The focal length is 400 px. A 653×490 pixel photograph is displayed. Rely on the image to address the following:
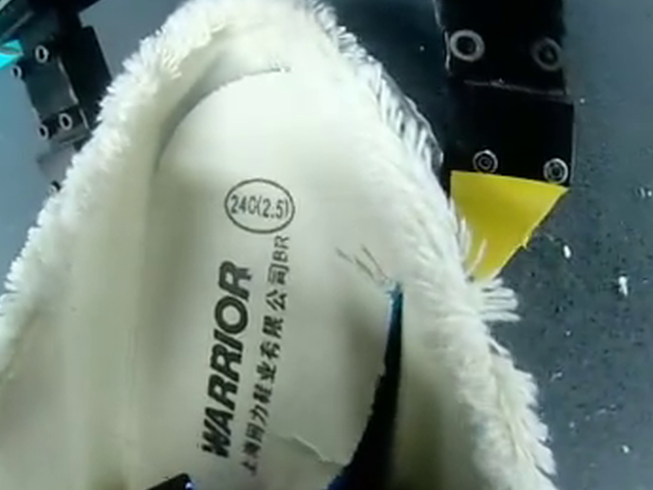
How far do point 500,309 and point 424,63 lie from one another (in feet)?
0.223

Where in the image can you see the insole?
[256, 347]

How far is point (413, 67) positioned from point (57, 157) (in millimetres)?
140

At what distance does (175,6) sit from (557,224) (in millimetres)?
145

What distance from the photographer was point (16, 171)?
0.149 metres

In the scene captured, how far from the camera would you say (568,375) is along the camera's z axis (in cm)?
8.7

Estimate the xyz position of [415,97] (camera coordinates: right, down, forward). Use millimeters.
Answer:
(25, -41, 103)

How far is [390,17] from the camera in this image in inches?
4.16

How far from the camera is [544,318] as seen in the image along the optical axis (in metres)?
0.091

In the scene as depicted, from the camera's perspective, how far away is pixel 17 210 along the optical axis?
14.6cm

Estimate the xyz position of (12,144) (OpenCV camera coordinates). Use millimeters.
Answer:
(-150, -61, 152)

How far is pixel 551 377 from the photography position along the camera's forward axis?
3.48 inches

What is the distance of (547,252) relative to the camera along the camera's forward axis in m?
0.092

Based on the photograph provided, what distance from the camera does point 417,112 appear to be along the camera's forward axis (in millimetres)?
103
